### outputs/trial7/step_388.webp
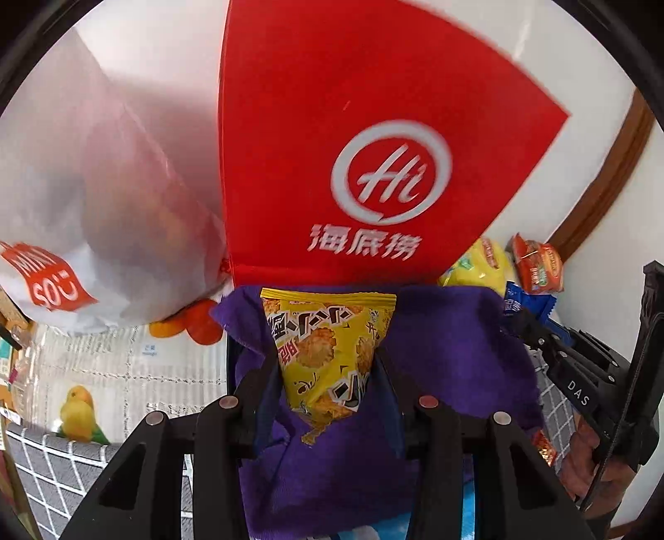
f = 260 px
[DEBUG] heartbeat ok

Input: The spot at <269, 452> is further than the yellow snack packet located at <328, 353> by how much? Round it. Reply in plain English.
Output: Approximately 6 cm.
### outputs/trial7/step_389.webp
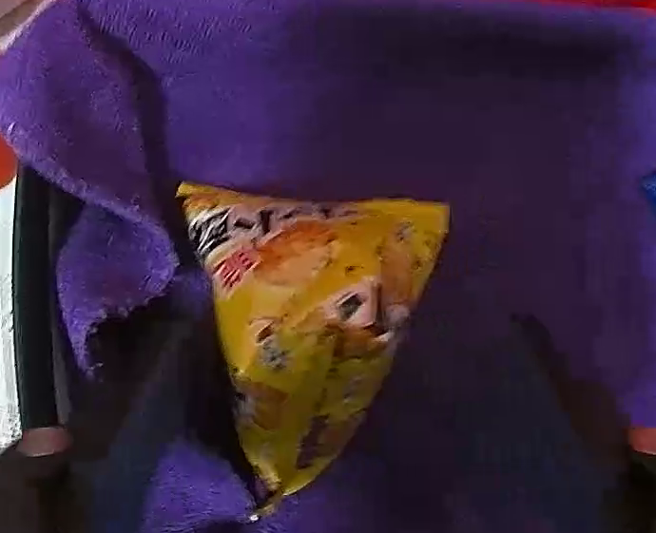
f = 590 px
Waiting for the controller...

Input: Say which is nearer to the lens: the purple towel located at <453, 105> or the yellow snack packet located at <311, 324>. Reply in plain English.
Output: The yellow snack packet sits closer.
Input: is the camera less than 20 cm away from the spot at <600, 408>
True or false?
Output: true
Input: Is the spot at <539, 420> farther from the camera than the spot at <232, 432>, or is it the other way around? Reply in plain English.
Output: Farther: the spot at <232, 432>
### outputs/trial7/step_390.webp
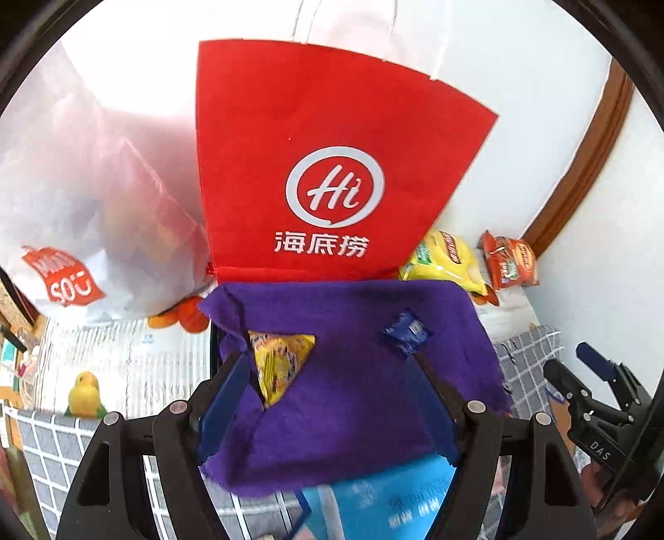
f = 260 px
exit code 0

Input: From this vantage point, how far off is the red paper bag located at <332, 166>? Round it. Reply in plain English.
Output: About 18 cm.
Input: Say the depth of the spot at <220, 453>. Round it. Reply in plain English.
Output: 16 cm or so.
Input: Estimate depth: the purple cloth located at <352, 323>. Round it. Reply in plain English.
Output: About 30 cm.
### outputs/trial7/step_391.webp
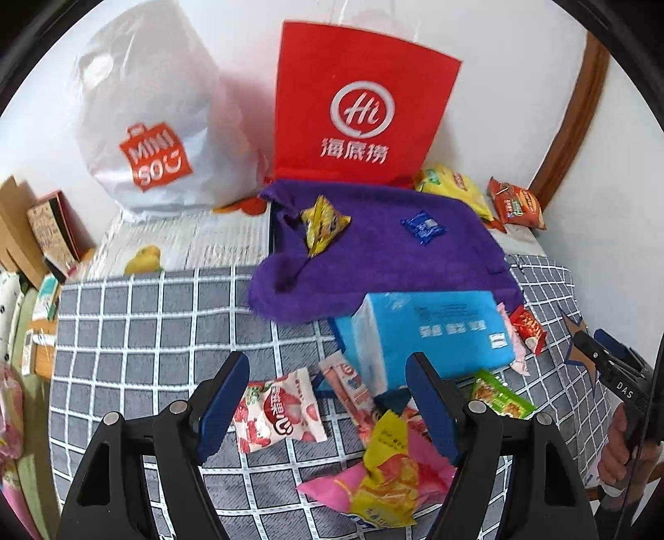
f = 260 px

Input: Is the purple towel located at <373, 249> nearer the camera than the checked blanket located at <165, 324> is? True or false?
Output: false
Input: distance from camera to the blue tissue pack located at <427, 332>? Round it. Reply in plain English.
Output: It's 20 cm away.
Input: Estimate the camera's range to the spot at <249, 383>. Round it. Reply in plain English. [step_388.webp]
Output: The depth is 8 cm.
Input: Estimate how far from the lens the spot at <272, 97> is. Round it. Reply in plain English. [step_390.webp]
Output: Estimated at 13 cm.
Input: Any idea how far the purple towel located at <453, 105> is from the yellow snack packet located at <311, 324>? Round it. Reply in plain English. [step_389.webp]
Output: approx 10 cm
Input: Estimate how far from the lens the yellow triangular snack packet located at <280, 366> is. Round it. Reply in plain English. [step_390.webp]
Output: 21 cm from the camera.
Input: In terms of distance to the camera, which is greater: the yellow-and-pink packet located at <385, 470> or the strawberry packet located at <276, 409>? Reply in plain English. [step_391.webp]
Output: the strawberry packet
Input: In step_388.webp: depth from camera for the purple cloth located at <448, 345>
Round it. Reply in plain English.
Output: The camera is 26 cm from the purple cloth located at <448, 345>.
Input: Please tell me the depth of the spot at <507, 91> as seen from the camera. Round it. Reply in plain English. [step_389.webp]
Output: The spot at <507, 91> sits about 18 cm away.
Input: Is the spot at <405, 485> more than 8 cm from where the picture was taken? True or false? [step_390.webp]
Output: true
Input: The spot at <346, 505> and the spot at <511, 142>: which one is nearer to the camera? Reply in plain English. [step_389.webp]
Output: It's the spot at <346, 505>.
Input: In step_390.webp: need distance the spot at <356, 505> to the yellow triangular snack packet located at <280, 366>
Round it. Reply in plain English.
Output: Approximately 14 cm.
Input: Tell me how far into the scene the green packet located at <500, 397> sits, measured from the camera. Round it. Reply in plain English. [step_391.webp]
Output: Depth: 17 cm.
